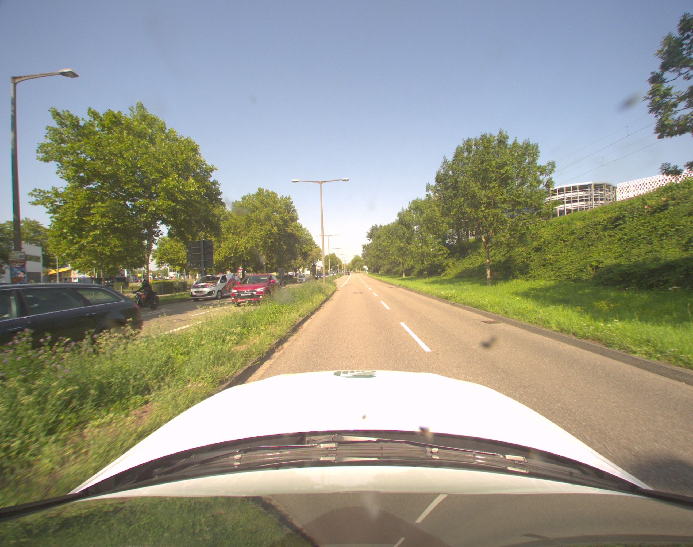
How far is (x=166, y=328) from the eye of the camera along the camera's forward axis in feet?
13.9

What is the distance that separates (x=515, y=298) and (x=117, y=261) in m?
48.6

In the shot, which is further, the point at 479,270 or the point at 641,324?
the point at 479,270

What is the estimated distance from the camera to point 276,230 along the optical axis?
36788 millimetres

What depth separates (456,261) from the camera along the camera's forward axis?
35364 millimetres

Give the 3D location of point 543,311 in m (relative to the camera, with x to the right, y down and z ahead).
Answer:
(5.33, 1.08, 7.19)

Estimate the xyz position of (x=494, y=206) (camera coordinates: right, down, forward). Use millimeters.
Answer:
(8688, -3918, 15760)

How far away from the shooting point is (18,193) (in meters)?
10.7

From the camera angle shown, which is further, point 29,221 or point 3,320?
point 29,221

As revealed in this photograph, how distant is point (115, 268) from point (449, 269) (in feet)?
166

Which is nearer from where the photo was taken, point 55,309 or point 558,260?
point 55,309

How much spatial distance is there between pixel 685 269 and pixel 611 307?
4140 mm

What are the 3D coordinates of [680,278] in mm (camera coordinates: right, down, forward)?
(11053, 208, 8698)

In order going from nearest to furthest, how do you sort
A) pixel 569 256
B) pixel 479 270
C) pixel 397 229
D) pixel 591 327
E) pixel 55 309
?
pixel 55 309, pixel 591 327, pixel 569 256, pixel 479 270, pixel 397 229

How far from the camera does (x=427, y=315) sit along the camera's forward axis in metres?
8.92

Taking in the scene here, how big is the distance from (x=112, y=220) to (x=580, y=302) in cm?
2279

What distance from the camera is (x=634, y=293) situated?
28.6 feet

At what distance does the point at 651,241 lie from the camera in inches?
472

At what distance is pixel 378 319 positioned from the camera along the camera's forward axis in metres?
8.55

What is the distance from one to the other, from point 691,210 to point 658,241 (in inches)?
100.0

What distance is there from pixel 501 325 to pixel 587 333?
211 centimetres

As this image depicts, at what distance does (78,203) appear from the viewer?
1491 centimetres

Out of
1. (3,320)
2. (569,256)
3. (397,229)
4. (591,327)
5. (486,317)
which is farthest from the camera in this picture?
(397,229)
